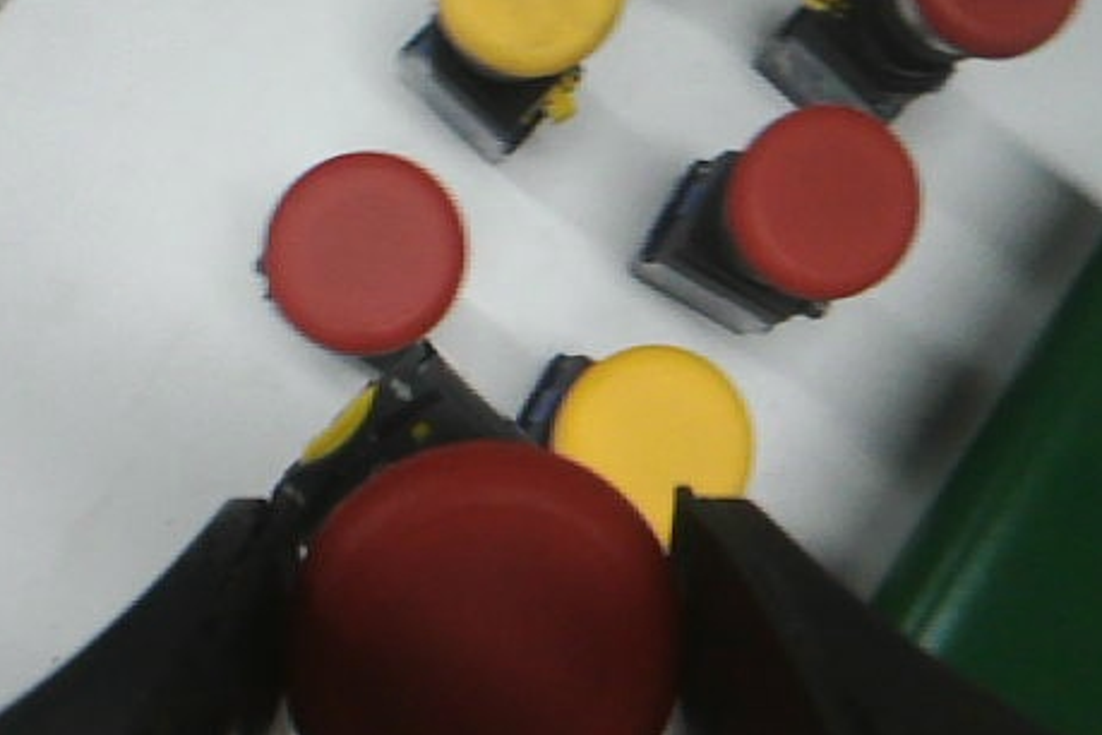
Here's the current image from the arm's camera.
Query: If you stood in front of the camera looking at it, would the red button at (363, 265) be on your left?
A) no
B) yes
Result: A)
Query: Would a gripper entering from the left border of the photo reach the red button at (363, 265) sooner than one entering from the right border?
A) no
B) yes
Result: B)
